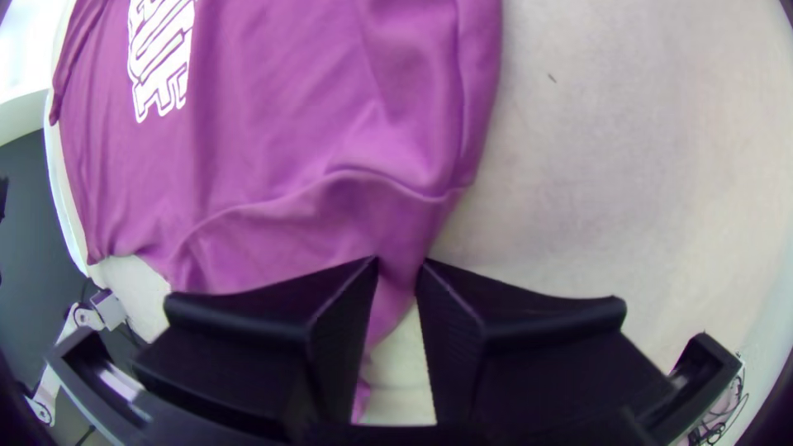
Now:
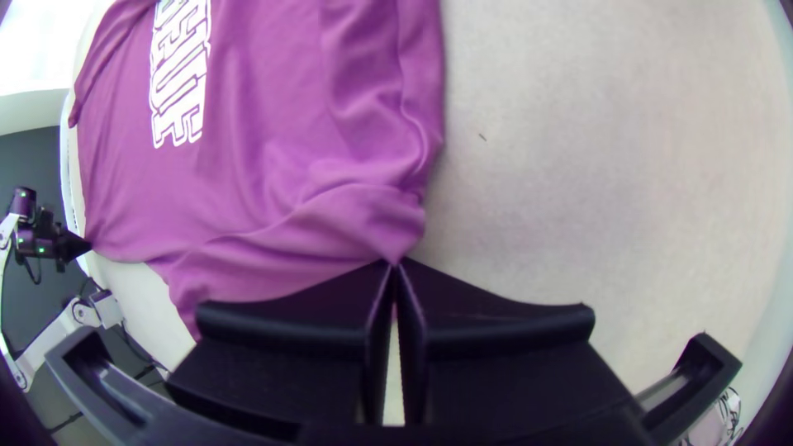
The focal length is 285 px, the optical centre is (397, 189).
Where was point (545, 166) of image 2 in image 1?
[614, 114]
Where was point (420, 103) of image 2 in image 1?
[487, 34]
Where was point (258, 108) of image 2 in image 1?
[266, 51]
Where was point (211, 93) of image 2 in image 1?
[201, 44]
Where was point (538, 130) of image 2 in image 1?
[607, 74]
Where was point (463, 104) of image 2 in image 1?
[529, 40]
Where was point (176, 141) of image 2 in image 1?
[161, 110]
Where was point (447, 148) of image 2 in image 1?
[512, 90]
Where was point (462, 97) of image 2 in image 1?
[527, 32]
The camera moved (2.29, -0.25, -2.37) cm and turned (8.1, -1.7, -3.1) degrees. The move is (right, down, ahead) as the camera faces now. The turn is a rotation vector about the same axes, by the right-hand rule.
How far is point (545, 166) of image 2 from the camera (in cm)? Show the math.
In image 1: (614, 114)
Lens distortion: too large to triangulate
Depth ≈ 10.2 cm
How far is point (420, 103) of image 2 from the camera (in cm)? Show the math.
In image 1: (487, 34)
Lens distortion: too large to triangulate
Depth ≈ 10.2 cm
